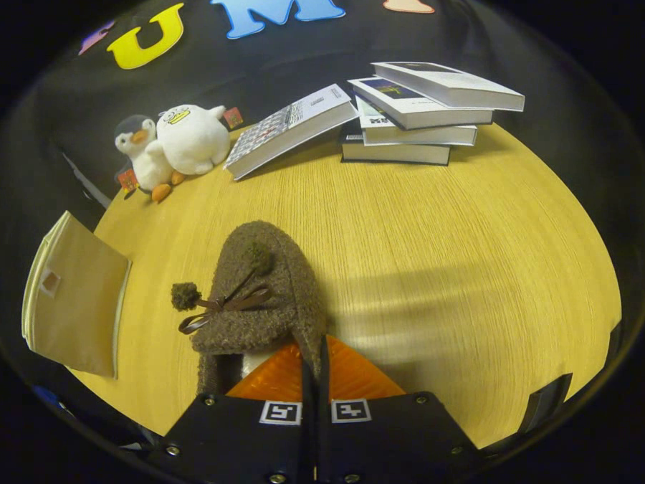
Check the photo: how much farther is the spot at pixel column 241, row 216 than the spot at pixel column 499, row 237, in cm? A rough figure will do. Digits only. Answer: 12
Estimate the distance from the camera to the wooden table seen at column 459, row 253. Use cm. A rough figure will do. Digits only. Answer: 21
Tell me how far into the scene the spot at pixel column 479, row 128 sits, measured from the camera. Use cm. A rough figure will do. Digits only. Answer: 33
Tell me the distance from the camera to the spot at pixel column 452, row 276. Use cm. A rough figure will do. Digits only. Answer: 20
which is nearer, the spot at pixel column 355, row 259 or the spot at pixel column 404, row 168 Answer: spot at pixel column 355, row 259
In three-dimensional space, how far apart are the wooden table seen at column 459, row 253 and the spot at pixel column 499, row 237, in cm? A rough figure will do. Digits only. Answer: 6
